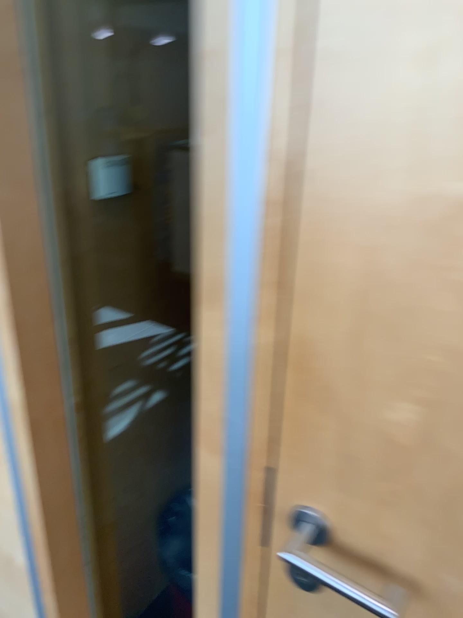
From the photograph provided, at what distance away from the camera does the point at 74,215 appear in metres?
1.00

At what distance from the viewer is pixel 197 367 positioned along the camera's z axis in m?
0.75

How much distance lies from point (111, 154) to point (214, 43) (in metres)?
0.35

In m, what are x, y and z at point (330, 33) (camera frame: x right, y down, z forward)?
(0.09, -0.24, 0.46)

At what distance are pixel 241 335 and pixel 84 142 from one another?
1.98 feet

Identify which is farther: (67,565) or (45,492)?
(67,565)

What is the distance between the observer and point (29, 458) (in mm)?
1067

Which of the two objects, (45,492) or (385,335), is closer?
(385,335)

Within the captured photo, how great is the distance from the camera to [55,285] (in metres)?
0.95

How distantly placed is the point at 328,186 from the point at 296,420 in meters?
0.28

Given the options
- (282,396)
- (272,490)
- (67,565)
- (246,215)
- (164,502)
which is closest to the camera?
(246,215)

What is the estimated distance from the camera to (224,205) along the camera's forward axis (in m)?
0.59

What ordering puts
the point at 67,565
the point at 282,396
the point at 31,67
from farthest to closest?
1. the point at 67,565
2. the point at 31,67
3. the point at 282,396

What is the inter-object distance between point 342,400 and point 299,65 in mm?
352

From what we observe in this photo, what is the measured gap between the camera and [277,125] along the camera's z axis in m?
0.51

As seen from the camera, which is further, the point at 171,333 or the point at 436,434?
the point at 171,333

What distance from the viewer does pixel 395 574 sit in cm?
61

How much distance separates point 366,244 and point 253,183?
14cm

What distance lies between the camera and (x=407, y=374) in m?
0.52

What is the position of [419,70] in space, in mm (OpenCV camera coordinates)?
(158, -193, 426)

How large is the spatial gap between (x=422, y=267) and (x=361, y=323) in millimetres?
87

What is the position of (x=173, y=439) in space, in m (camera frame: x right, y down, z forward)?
(-0.18, 0.42, 1.58)

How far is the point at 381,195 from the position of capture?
48 cm
